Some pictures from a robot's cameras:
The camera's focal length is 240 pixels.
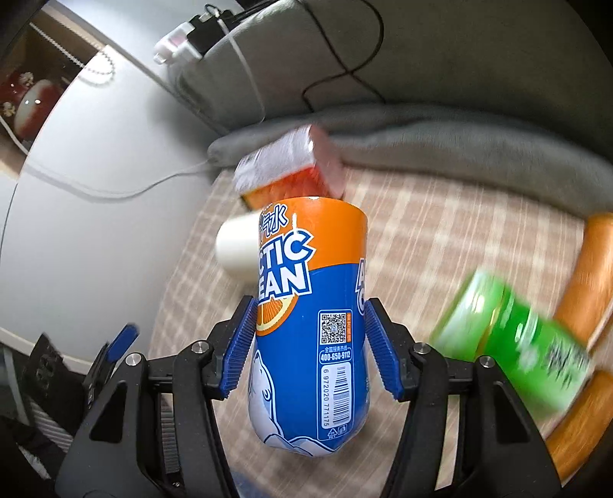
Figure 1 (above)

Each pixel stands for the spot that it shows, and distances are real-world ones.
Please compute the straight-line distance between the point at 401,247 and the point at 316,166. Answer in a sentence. The real-world distance between the point at 401,247 and the point at 316,166 is approximately 10.5 cm.
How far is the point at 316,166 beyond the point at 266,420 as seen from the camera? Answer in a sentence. In this image, the point at 316,166 is behind the point at 266,420 by roughly 11.7 cm.
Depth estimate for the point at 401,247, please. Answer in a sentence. The range from the camera to the point at 401,247 is 20.1 cm.
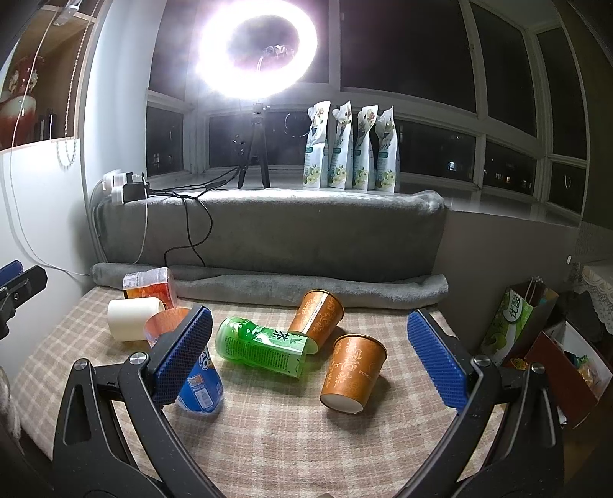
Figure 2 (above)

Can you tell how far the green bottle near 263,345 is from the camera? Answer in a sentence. The camera sees the green bottle near 263,345 at a depth of 27.1 cm.
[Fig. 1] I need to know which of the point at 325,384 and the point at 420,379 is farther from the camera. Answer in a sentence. Of the point at 325,384 and the point at 420,379, the more distant from the viewpoint is the point at 325,384.
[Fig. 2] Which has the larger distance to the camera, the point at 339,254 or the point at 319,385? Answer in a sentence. Comparing how far the point at 339,254 and the point at 319,385 are from the camera, the farther is the point at 339,254.
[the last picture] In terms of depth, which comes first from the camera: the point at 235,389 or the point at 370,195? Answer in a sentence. Of the point at 235,389 and the point at 370,195, the lower depth value goes to the point at 235,389.
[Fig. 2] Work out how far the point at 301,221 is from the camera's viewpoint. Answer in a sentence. The point at 301,221 sits 43.0 cm from the camera.
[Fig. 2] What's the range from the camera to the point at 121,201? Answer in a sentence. The point at 121,201 has a depth from the camera of 41.3 cm.
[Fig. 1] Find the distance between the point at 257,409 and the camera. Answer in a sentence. Relative to the camera, the point at 257,409 sits at a depth of 8.6 cm.
